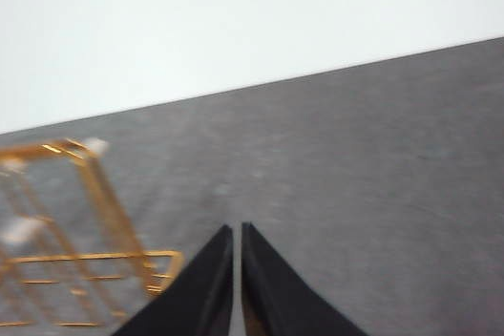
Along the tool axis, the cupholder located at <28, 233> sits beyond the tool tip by 15 centimeters.
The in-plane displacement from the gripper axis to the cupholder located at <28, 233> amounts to 14 centimeters left and 10 centimeters down.
